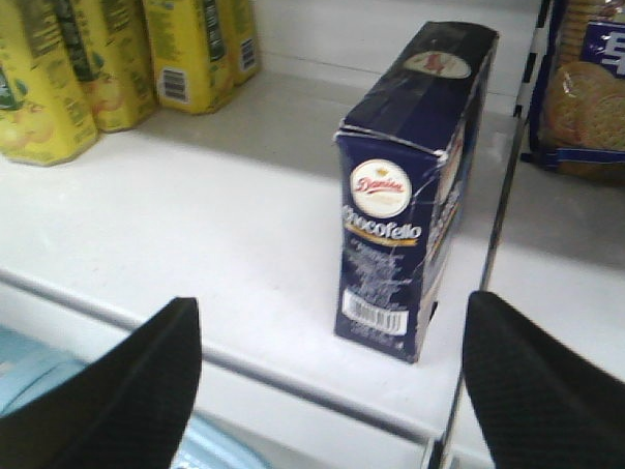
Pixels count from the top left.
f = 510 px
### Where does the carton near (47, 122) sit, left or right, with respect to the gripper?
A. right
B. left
B. left

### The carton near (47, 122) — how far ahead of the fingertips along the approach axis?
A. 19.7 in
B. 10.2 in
B. 10.2 in

